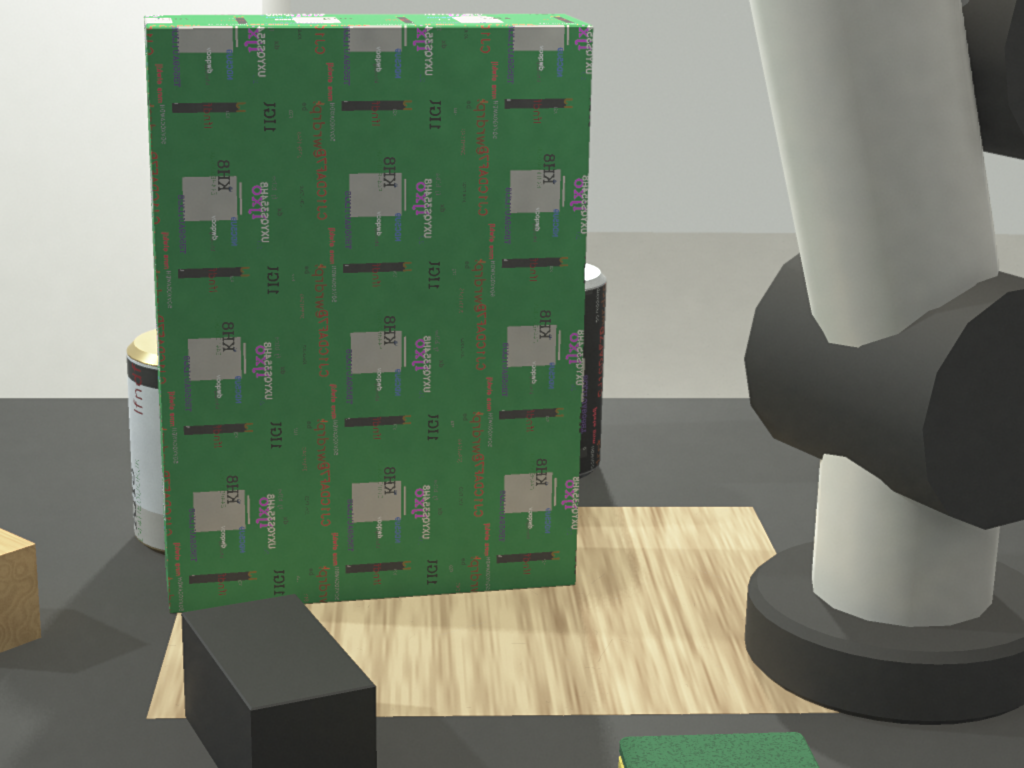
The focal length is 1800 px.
Question: What's the distance between the block at pixel column 275, row 689 and the box at pixel column 368, row 301?
Answer: 22.5 cm

Question: hey which is further back, the block at pixel column 275, row 689 or the box at pixel column 368, row 301
Answer: the box

Question: Work out how far the surface at column 531, row 414 is from the camera's viewpoint.
Answer: 89.0 cm

